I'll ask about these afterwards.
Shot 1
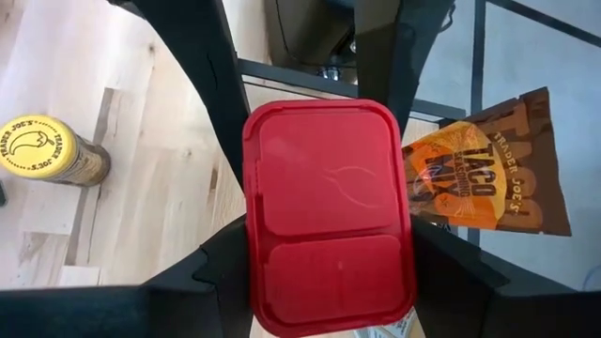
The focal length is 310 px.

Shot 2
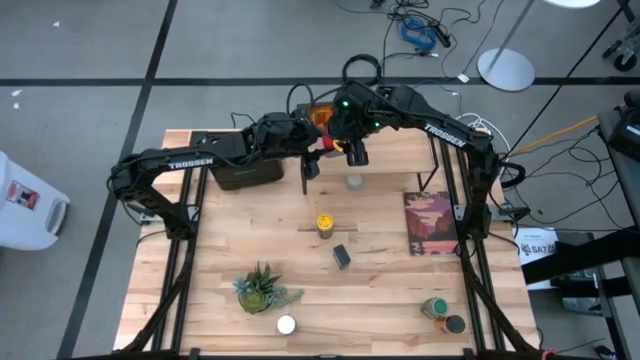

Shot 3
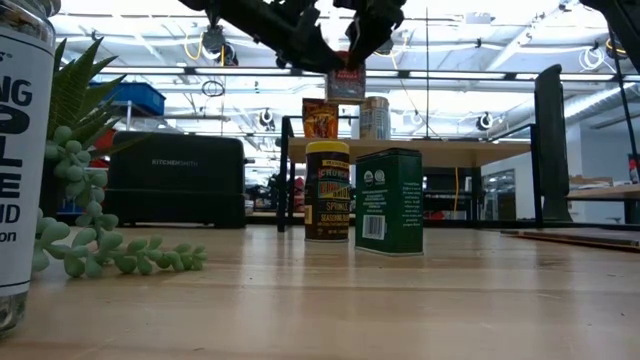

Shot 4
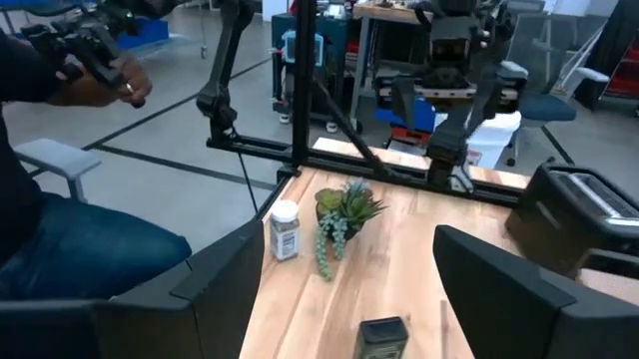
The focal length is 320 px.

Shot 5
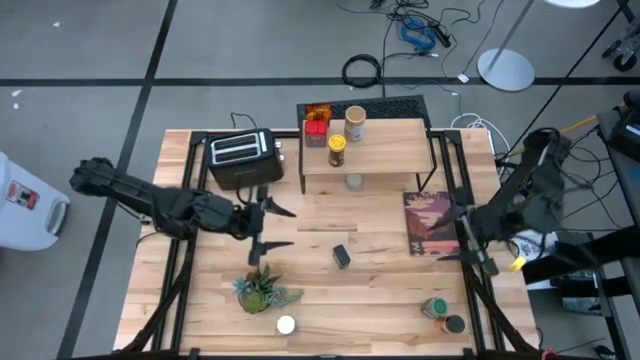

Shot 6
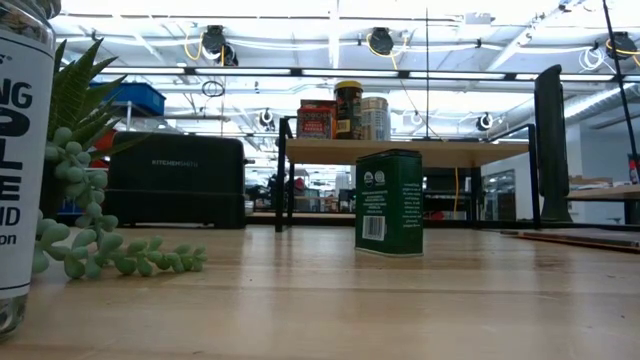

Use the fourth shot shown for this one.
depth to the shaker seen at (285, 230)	545 millimeters
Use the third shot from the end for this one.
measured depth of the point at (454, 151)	730 millimeters
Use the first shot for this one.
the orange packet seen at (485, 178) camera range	198 millimeters
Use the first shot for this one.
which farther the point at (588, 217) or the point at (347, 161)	the point at (588, 217)
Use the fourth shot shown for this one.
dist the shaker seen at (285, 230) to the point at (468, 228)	410 millimeters
